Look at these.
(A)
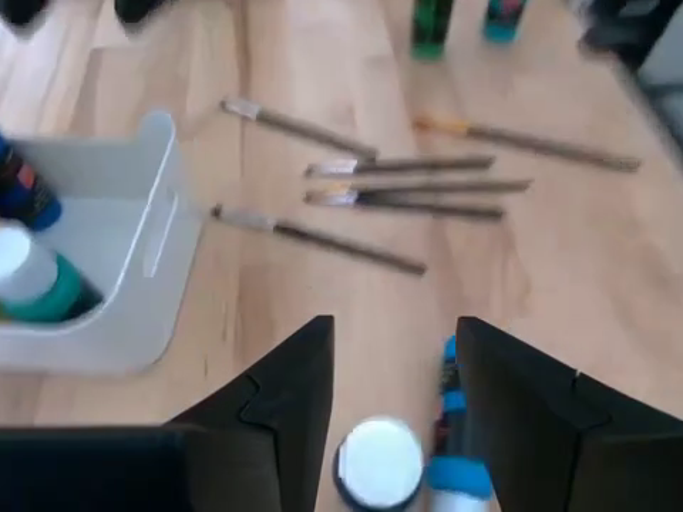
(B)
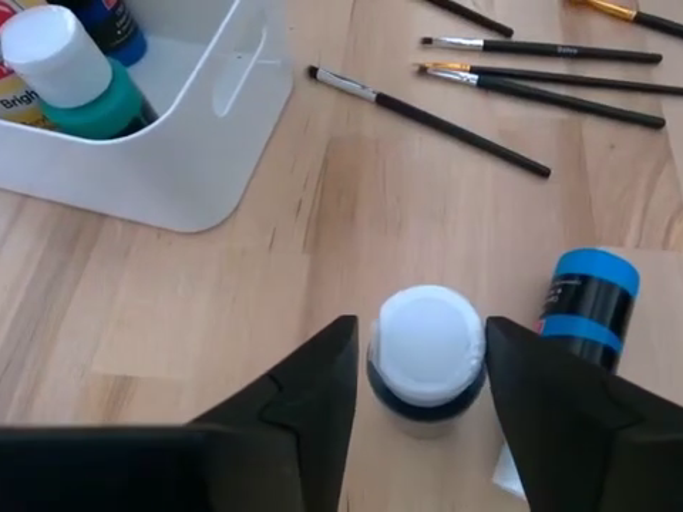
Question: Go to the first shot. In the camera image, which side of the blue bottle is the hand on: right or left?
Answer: Left

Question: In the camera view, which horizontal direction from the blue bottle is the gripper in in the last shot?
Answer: Left

